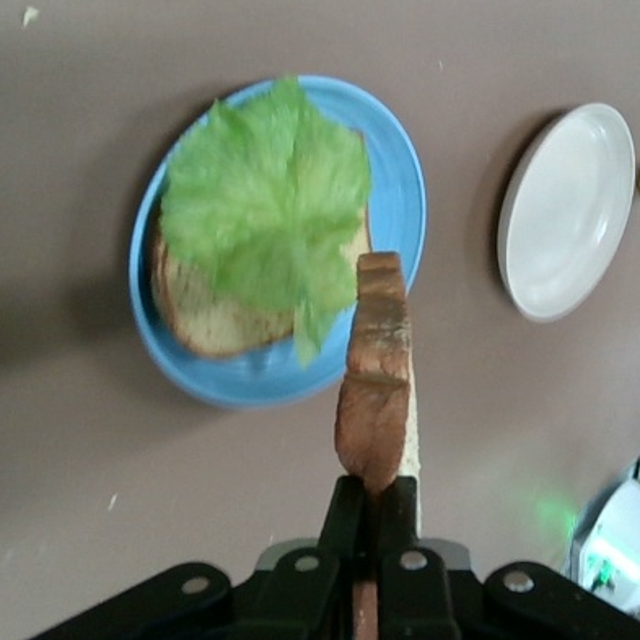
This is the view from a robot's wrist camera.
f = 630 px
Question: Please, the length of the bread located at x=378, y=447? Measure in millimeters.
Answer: 61mm

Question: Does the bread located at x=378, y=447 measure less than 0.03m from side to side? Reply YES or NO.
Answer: YES

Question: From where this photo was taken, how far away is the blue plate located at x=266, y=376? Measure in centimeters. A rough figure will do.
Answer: 41cm

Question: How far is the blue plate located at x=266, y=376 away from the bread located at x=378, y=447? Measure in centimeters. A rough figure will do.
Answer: 27cm

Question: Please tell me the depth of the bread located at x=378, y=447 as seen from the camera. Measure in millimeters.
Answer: 149mm

